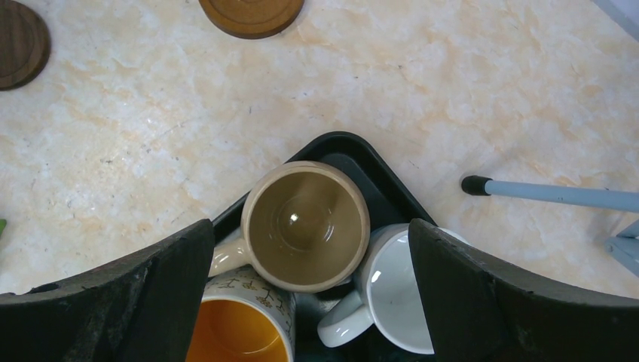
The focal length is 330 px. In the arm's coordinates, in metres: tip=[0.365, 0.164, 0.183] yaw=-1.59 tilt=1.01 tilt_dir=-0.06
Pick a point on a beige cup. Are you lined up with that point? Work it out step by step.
Beige cup: at (302, 243)
Going straight down, the gripper lands at: (302, 228)
Offset right in the image ≈ 0.000 m
Offset up in the image ≈ -0.014 m
Image right, in the arm's axes = (cos(yaw), sin(yaw)) = (cos(-1.59), sin(-1.59)) = (-0.019, -1.000)
Image up, in the arm's axes = (-sin(yaw), cos(yaw)) = (1.000, -0.019)
Move = offset right · image right + offset up · image up = 0.000 · (-0.019, -1.000) + (-0.014) · (1.000, -0.019) = (-0.014, 0.000) m
Goal = tip + move = (0.365, 0.164) + (-0.014, 0.000) = (0.351, 0.164) m
Length of the move = √((-0.014)² + 0.000²) = 0.014 m
Lined up (within 0.02 m)? 0.014 < 0.02, so yes
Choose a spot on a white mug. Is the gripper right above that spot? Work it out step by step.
White mug: at (382, 303)
Going straight down, the gripper lands at: (302, 228)
Offset right in the image ≈ 0.056 m
Offset up in the image ≈ -0.053 m
Image right, in the arm's axes = (cos(yaw), sin(yaw)) = (cos(-1.59), sin(-1.59)) = (-0.019, -1.000)
Image up, in the arm's axes = (-sin(yaw), cos(yaw)) = (1.000, -0.019)
Move = offset right · image right + offset up · image up = 0.056 · (-0.019, -1.000) + (-0.053) · (1.000, -0.019) = (-0.054, -0.055) m
Goal = tip + move = (0.365, 0.164) + (-0.054, -0.055) = (0.311, 0.109) m
Length of the move = √((-0.054)² + (-0.055)²) = 0.077 m
Lined up (within 0.02 m)? 0.077 ≥ 0.02, so no
